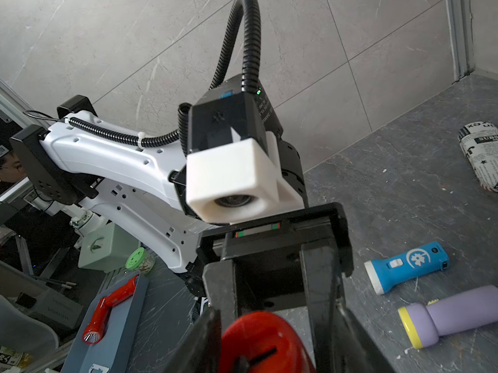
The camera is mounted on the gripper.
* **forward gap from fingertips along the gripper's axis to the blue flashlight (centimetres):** 22.2
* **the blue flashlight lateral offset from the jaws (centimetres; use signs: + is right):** 18.6
